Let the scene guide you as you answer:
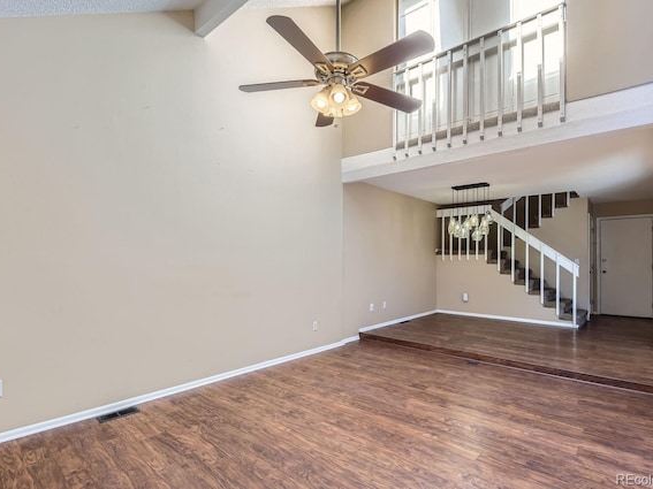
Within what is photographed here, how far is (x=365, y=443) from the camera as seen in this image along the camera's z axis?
2.62m

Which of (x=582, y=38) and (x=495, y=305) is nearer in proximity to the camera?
(x=582, y=38)

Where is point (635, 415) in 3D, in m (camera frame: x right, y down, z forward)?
(2.50, 1.39, 3.06)

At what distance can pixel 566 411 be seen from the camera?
10.4 feet

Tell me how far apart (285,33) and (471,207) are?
5757 mm

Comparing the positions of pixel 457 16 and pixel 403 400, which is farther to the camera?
pixel 457 16

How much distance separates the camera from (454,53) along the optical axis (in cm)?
445

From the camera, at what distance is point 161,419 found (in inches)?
119

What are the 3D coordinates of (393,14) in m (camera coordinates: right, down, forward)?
(0.88, -3.04, 4.94)

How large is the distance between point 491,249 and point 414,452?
543 centimetres

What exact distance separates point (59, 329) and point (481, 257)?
6610mm

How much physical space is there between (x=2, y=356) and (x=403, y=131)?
4559mm

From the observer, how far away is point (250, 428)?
9.39 feet

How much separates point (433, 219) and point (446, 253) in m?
0.75

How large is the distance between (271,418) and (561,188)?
18.6 ft

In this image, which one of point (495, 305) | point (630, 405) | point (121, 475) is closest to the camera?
point (121, 475)

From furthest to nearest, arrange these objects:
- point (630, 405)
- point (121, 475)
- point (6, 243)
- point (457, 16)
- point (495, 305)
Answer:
point (495, 305)
point (457, 16)
point (630, 405)
point (6, 243)
point (121, 475)

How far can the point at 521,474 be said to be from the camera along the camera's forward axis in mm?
2257

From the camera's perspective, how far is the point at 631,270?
7.36 m

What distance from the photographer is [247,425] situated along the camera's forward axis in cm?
292

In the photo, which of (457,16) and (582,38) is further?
(457,16)

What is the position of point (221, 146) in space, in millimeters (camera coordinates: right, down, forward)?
(-1143, -1066, 4047)

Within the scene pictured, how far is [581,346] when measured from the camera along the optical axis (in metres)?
4.91
